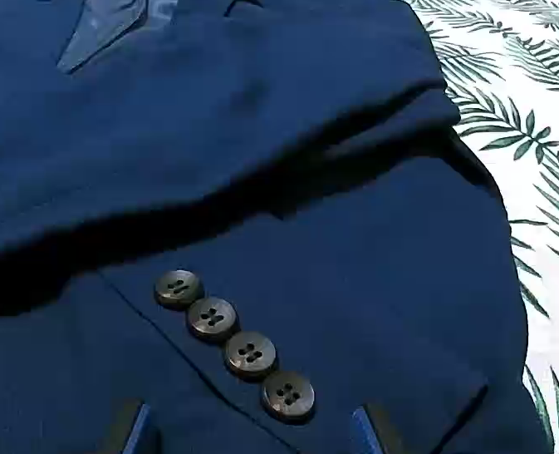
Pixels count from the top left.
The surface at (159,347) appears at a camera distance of 119mm.
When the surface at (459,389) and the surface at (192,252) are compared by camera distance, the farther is the surface at (192,252).
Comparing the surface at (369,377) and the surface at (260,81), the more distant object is the surface at (260,81).
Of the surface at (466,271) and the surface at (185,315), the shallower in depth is the surface at (185,315).
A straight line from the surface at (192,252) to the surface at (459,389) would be 79mm long.
